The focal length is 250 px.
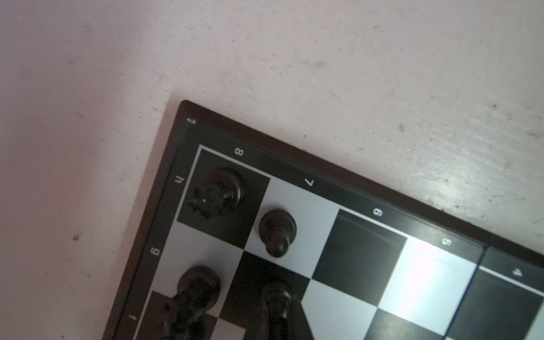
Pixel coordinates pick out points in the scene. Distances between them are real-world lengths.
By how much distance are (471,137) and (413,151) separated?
0.092ft

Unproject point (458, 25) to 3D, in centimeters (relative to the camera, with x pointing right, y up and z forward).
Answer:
(8.5, 6.2, 11.4)

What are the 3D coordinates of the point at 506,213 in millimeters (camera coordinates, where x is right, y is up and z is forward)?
(114, -20, 119)

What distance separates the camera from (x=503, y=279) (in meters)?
0.105

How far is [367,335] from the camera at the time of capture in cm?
10.9

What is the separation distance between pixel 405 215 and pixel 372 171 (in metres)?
0.024

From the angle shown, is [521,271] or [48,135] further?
[48,135]

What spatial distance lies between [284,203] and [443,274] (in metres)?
0.074

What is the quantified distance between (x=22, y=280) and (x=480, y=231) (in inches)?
8.85

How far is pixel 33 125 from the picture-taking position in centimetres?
12.5

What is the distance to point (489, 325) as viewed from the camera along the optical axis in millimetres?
107

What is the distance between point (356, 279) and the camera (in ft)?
0.352

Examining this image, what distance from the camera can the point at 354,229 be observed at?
10.6 centimetres

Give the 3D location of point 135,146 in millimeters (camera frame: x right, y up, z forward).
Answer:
(-68, 11, 124)

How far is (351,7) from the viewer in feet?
0.379

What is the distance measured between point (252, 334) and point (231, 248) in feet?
0.125

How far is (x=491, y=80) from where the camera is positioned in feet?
0.378

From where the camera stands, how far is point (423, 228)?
10.5cm

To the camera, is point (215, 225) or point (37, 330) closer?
point (215, 225)

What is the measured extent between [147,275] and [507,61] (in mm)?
187

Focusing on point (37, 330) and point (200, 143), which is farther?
point (37, 330)
